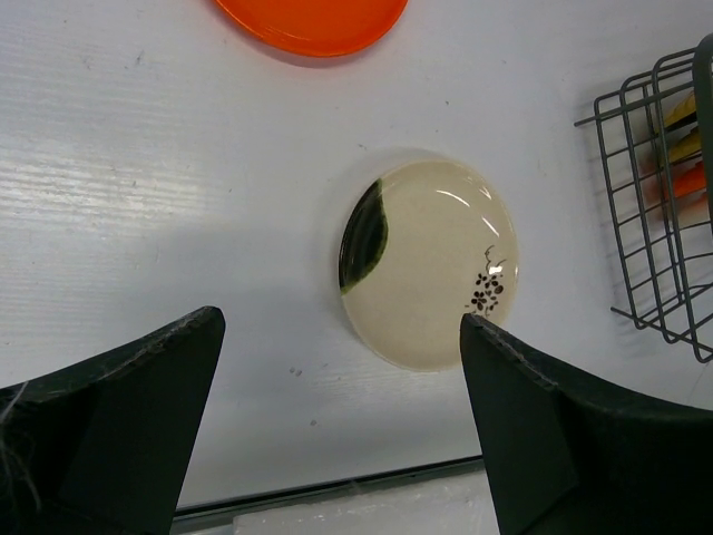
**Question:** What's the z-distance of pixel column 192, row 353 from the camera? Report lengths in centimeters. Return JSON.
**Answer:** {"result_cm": 12.6}

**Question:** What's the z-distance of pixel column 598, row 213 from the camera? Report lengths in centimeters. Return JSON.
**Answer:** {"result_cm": 39.2}

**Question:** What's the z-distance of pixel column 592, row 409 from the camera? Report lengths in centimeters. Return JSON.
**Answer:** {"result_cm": 6.8}

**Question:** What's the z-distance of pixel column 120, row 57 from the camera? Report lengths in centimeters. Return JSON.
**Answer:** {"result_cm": 24.2}

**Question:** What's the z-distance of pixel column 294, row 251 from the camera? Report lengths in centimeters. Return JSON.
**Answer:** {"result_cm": 28.9}

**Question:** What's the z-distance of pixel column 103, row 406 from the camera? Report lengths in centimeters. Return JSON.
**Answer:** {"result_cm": 8.2}

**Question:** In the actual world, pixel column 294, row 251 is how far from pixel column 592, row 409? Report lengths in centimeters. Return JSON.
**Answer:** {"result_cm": 23.7}

